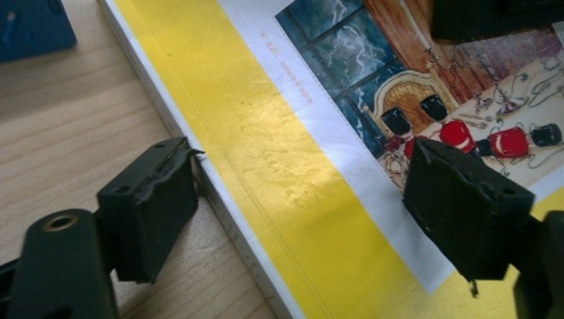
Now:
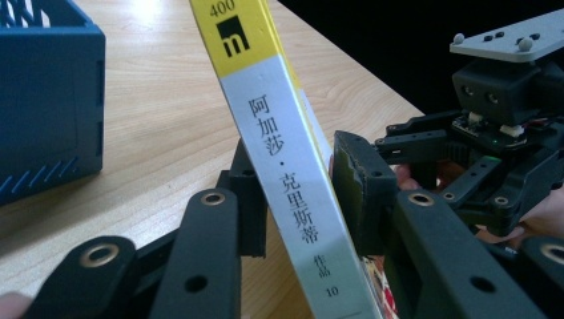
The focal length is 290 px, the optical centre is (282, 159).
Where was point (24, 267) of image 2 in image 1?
out of view
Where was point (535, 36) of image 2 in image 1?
out of view
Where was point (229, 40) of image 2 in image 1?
out of view
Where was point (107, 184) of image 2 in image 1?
[82, 64]
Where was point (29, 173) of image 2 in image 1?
out of view
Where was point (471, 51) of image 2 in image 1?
out of view
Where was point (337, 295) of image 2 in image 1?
out of view
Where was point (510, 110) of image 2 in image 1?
out of view
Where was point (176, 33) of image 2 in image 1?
out of view
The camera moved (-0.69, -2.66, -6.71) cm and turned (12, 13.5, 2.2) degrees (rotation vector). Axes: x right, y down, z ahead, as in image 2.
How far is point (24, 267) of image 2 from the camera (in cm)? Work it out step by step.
In image 1: out of view, so can't triangulate
Depth by eye: about 12.7 cm
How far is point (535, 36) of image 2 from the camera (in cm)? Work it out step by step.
In image 1: out of view, so can't triangulate
Depth by eye: about 15.2 cm
